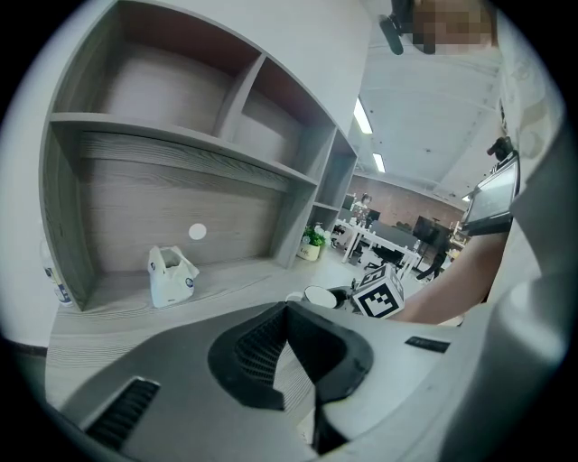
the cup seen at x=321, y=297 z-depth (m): 0.289
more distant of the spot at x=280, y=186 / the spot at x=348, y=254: spot at x=348, y=254
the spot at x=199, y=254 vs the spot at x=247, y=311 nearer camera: spot at x=247, y=311
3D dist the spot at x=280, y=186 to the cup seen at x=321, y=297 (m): 0.392
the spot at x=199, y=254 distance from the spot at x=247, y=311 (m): 0.394
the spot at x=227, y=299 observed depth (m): 0.314
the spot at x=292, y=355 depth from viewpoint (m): 0.224
